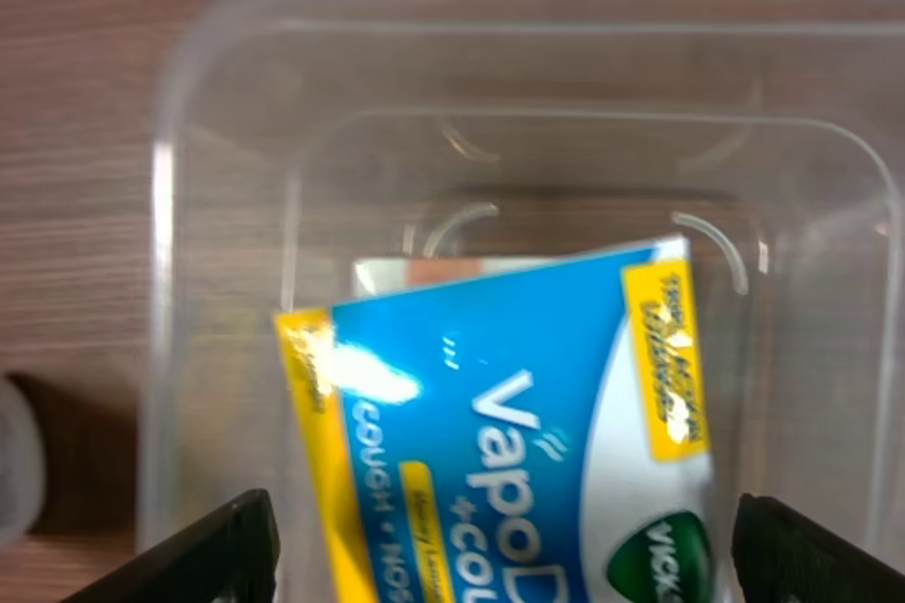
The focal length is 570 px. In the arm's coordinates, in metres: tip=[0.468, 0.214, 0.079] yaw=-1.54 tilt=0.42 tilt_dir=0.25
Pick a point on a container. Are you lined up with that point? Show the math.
Container: pixel (832, 133)
Going straight down, the gripper lands at: (525, 494)
Offset right in the picture ≈ 0.086 m
Offset up in the picture ≈ 0.088 m
Picture right, in the arm's axes = (cos(yaw), sin(yaw)) = (cos(-1.54), sin(-1.54)) = (0.031, -1.000)
Picture up, in the arm's axes = (-sin(yaw), cos(yaw)) = (1.000, 0.031)
Move = offset right × picture right + offset up × picture up = 0.086 × (0.031, -1.000) + 0.088 × (1.000, 0.031) = (0.091, -0.083) m
Goal = tip + move = (0.468, 0.214) + (0.091, -0.083) = (0.559, 0.131) m
Length of the move = √(0.091² + (-0.083)²) = 0.123 m
Lined up (within 0.02 m)? 0.123 ≥ 0.02, so no
